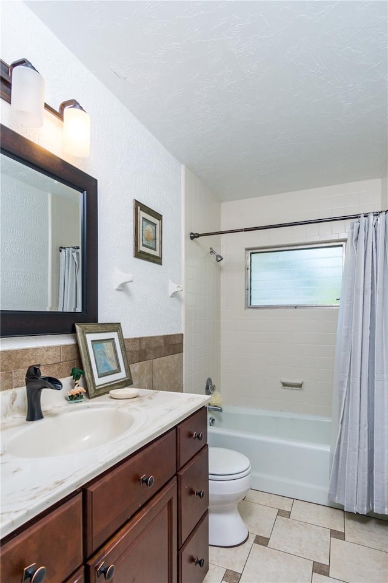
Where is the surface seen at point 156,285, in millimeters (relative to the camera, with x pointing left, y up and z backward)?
(248, 42, -2111)

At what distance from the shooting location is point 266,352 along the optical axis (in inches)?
124

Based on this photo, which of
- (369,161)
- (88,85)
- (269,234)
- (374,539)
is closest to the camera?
(88,85)

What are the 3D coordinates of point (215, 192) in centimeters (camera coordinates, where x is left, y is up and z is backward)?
(-21, 95, -312)

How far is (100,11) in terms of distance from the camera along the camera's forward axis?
1.24 metres

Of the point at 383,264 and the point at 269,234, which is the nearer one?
the point at 383,264

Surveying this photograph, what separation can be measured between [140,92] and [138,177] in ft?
1.43

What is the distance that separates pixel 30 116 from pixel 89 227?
50 cm

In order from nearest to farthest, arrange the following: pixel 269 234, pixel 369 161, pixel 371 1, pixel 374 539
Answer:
pixel 371 1 < pixel 374 539 < pixel 369 161 < pixel 269 234

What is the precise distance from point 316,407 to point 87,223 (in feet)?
8.34

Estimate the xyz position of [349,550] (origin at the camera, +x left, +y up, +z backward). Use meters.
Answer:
(-0.84, -1.39, -1.74)

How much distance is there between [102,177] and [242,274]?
1966mm

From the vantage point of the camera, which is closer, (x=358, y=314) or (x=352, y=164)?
(x=358, y=314)

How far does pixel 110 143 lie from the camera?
1.68 metres

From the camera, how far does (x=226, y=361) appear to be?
3299 mm

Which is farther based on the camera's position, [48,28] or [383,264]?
[383,264]

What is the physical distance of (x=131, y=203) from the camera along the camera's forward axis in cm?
185

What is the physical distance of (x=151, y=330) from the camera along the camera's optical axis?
2025 millimetres

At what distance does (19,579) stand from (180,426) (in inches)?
27.1

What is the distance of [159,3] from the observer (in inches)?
47.5

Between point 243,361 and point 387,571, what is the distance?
183 cm

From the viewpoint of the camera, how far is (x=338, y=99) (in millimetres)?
1740

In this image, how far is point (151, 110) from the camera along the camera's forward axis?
6.01 feet
